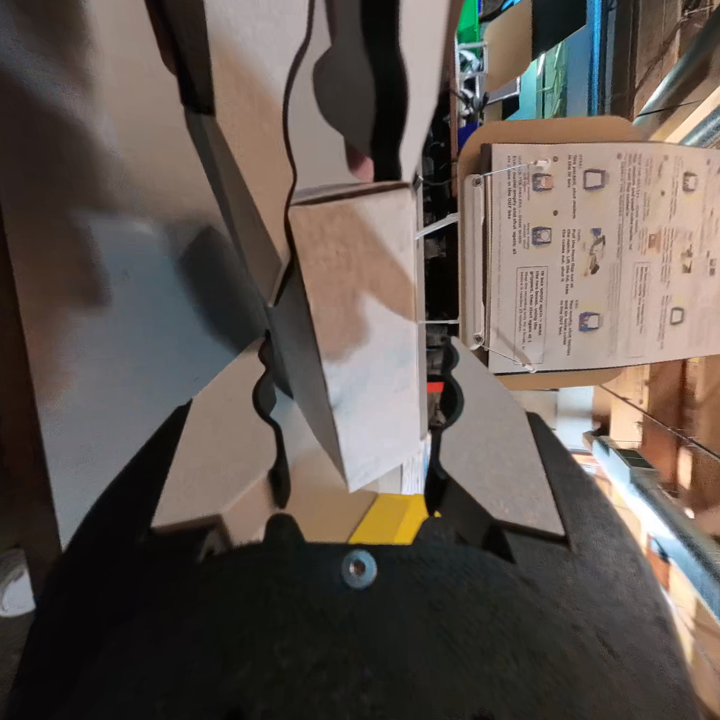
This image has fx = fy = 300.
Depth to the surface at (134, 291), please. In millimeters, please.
141 mm
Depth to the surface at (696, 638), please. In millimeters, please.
3654 mm
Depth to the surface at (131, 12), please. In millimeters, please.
140 mm
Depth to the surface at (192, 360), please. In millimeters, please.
170 mm
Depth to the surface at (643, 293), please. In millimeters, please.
408 mm
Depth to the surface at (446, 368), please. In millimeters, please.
114 mm
